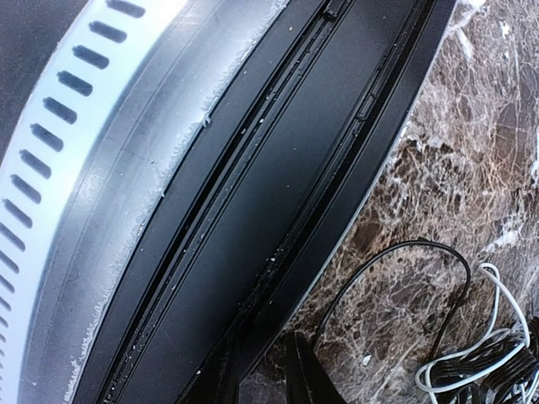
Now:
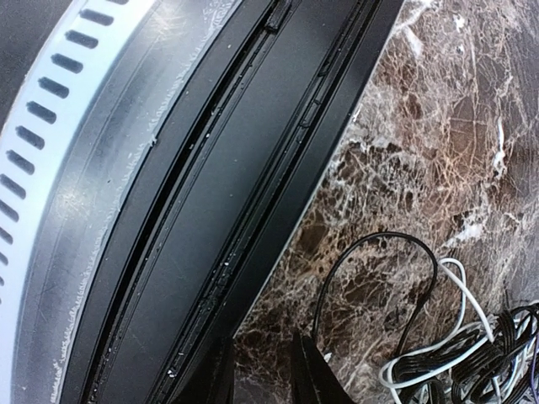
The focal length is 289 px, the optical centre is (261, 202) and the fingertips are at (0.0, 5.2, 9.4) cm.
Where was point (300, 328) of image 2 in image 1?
[344, 330]
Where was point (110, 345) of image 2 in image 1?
[135, 342]
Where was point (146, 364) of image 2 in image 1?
[175, 363]
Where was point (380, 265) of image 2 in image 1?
[426, 267]
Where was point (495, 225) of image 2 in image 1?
[529, 232]
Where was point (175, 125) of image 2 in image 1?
[230, 106]
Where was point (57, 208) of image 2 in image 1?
[88, 190]
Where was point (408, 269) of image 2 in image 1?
[451, 272]
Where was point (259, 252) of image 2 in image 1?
[311, 249]
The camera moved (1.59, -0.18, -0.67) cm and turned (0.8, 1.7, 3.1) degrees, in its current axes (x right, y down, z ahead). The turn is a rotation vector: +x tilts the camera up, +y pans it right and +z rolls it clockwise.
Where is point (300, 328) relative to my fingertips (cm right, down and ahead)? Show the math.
Same point in image 1: (344, 330)
Lens distortion: too large to triangulate
Depth by eye ≈ 10.7 cm
Right of the camera ≈ 1.5 cm
Down from the camera ≈ 5.0 cm
From the fingertips = (right, down, depth) − fingertips = (1.5, 5.0, 10.7) − (0.0, 5.2, 9.4) = (1.5, -0.2, 1.3) cm
Between the fingers? maybe
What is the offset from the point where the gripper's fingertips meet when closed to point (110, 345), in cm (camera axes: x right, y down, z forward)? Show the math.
Same point in image 1: (135, 342)
Lens distortion: too large to triangulate
Depth by eye ≈ 9.9 cm
Right of the camera ≈ -6.3 cm
Down from the camera ≈ 6.0 cm
From the fingertips = (right, down, depth) − fingertips = (-6.3, 6.0, 9.9) − (0.0, 5.2, 9.4) = (-6.3, 0.8, 0.5) cm
Between the fingers? no
